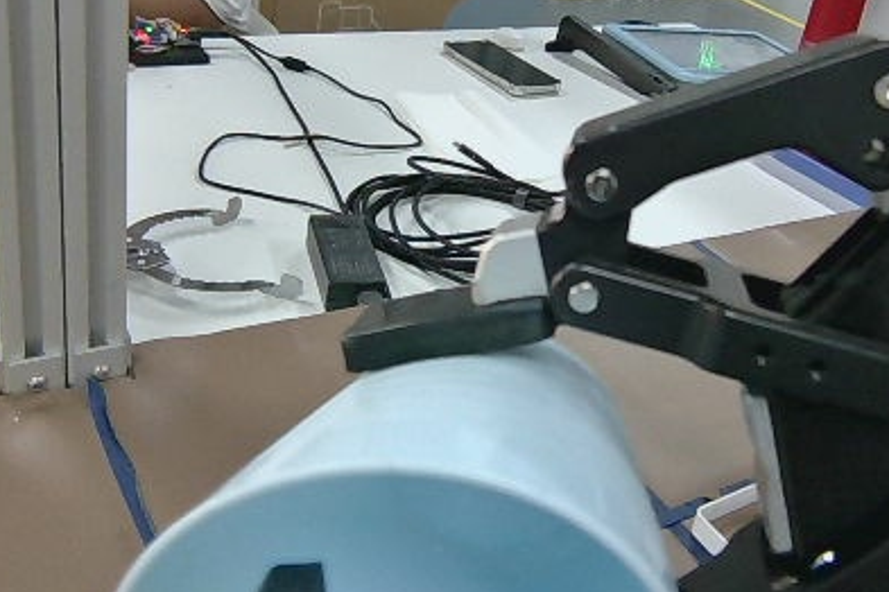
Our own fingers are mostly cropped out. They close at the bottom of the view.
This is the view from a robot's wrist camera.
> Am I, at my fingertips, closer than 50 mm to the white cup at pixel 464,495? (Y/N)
Y
